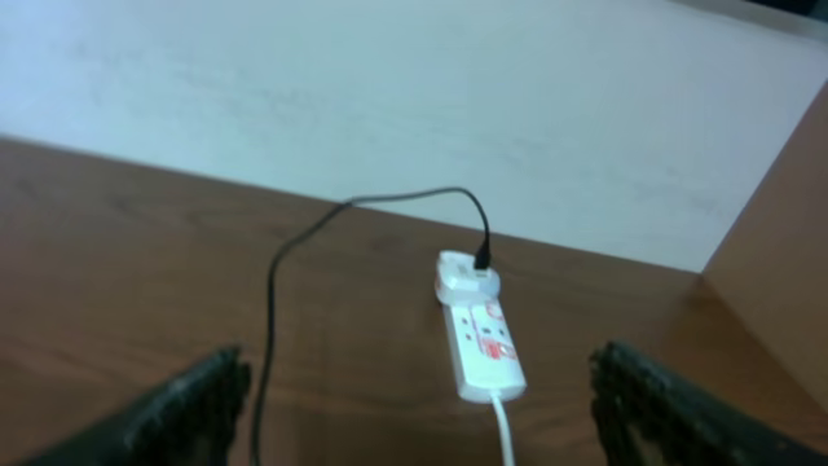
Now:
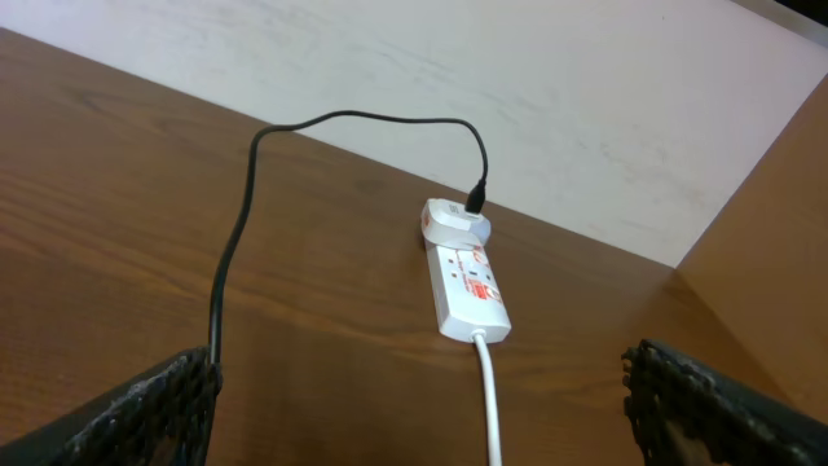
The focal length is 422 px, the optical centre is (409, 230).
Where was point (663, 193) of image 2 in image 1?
[676, 204]
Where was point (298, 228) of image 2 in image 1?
[322, 307]
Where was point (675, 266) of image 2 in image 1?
[700, 270]
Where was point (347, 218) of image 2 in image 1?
[366, 285]
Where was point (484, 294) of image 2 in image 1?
[497, 353]
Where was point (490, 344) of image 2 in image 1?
[507, 403]
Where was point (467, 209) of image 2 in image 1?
[476, 266]
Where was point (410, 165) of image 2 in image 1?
[422, 211]
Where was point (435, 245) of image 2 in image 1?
[449, 306]
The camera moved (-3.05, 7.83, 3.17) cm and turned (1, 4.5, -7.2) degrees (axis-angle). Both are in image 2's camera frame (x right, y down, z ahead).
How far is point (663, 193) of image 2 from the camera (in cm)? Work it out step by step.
Same point in image 1: (676, 204)
Lens distortion: small
With the camera's turn undone = (676, 204) rotated by (-1, -4.5, 7.2) degrees = (632, 242)
Parallax in y = 242 - 193 = 49 px
Pixels from centre = 242 - 230 = 12 px
Depth = (focal length × move down - pixels from centre × move ahead) / parallax = (422 × 7.83 - 12 × 3.17) / 49 = (3304.26 - 38.04) / 49 = 3266.22 / 49 = 66.7 cm
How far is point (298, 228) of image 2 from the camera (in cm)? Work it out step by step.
Same point in image 1: (322, 307)
Lens distortion: small
With the camera's turn undone = (322, 307) rotated by (-1, -4.5, 7.2) degrees = (277, 302)
Parallax in y = 302 - 228 = 74 px
Pixels from centre = 302 - 230 = 72 px
Depth = (focal length × move down - pixels from centre × move ahead) / parallax = (422 × 7.83 - 72 × 3.17) / 74 = (3304.26 - 228.24) / 74 = 3076.02 / 74 = 41.6 cm
